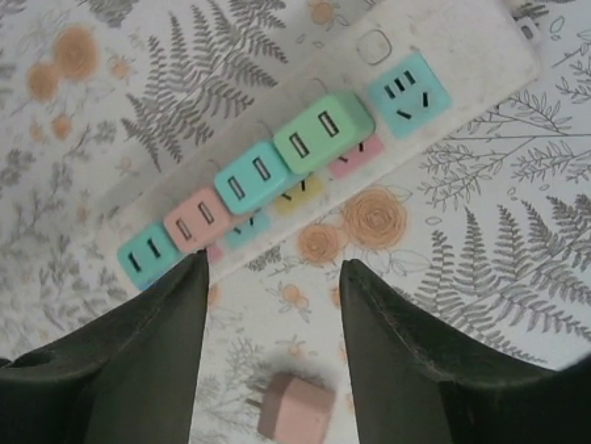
Judging by the image, how wide do you think the bare teal outlet is?
approx. 3.4 centimeters
How far apart, point to point, are the power strip at (x=435, y=17) and the bare teal outlet at (x=411, y=95)?
approx. 4.0 centimeters
From the camera, how far is the loose pink plug?
approx. 34.3 centimeters
